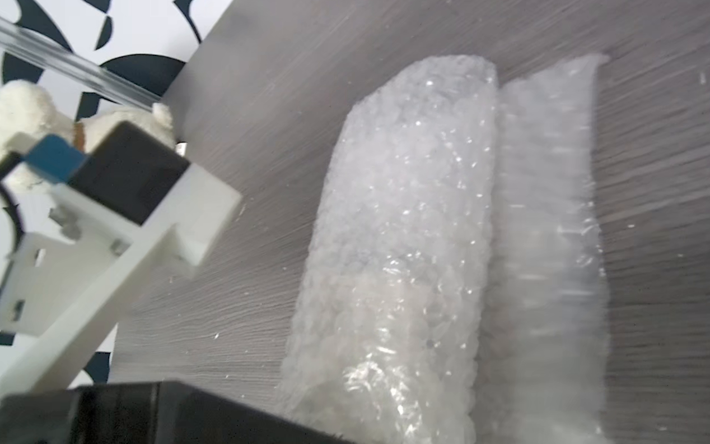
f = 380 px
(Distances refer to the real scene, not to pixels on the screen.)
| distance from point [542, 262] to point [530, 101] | 70 mm |
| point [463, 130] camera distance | 157 mm |
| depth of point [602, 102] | 147 mm |
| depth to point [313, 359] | 145 mm |
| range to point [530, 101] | 171 mm |
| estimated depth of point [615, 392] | 118 mm |
